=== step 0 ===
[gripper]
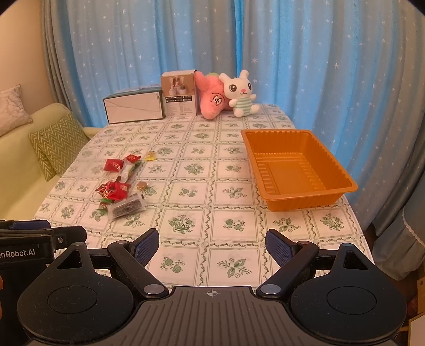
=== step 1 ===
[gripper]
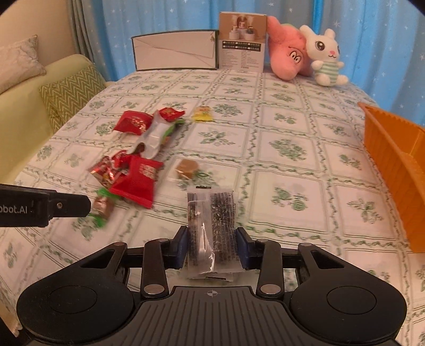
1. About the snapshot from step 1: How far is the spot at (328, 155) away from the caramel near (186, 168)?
198 millimeters.
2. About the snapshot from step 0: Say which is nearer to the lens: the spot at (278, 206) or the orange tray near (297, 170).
The spot at (278, 206).
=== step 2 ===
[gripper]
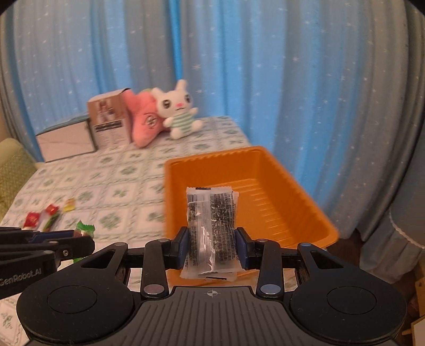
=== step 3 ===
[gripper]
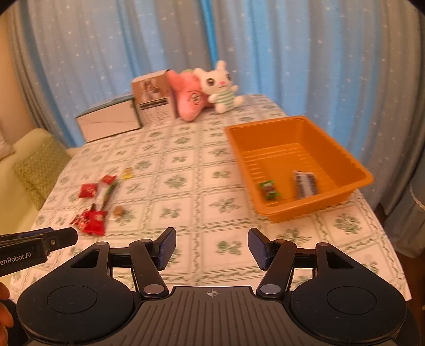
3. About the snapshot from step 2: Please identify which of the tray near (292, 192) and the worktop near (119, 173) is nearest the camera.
The tray.
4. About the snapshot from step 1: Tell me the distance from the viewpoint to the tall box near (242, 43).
452 millimeters.
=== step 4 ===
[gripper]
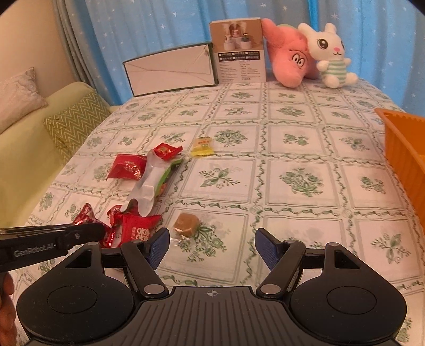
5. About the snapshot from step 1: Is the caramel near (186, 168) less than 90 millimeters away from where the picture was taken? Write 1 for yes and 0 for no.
0
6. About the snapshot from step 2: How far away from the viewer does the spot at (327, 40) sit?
557 millimeters.
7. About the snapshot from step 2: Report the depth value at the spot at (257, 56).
678 millimeters.
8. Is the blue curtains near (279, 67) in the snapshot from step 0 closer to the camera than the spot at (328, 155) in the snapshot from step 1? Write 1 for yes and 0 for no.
0
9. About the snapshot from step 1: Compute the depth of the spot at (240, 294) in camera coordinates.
55 millimeters.
